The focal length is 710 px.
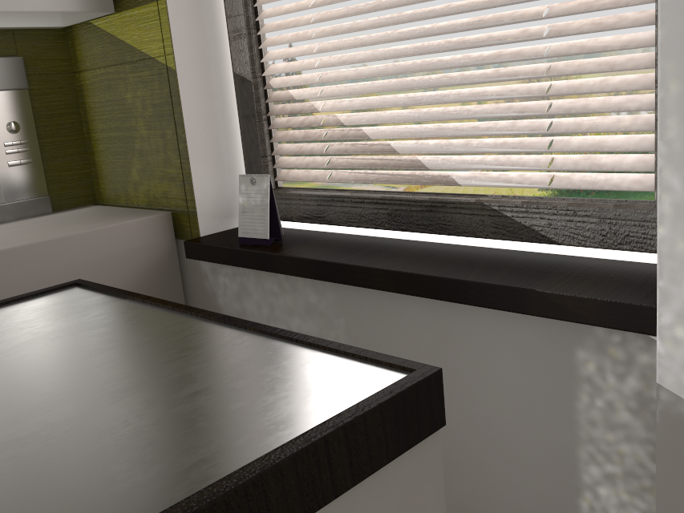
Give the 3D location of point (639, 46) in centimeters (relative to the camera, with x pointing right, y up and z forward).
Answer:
(50, 36, 121)

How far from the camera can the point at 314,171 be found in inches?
73.3

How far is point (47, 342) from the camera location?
2.59 ft

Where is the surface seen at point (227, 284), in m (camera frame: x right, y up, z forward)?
(-0.31, -0.07, 1.90)

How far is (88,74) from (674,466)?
6.14 feet

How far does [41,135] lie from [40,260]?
1.97 ft

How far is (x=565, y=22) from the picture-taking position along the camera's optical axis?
1.31 metres

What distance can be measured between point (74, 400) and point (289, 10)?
1.36m

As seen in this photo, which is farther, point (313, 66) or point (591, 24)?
point (313, 66)

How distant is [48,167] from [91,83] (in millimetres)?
287

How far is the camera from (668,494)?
1043 millimetres

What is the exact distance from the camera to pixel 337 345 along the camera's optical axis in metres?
0.68

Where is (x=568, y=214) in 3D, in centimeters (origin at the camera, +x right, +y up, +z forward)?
(43, 8, 134)

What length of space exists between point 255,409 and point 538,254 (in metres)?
0.96

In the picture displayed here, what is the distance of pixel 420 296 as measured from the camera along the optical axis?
1.36 meters

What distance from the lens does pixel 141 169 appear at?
2.05 m

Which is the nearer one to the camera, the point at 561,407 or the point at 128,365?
the point at 128,365

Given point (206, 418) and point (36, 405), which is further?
point (36, 405)

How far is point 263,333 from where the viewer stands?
0.75m

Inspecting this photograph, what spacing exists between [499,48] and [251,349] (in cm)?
1018

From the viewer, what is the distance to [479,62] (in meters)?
1.43

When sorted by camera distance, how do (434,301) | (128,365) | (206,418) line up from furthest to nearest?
(434,301) → (128,365) → (206,418)

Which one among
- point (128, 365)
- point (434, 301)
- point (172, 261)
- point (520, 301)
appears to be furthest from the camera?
point (172, 261)
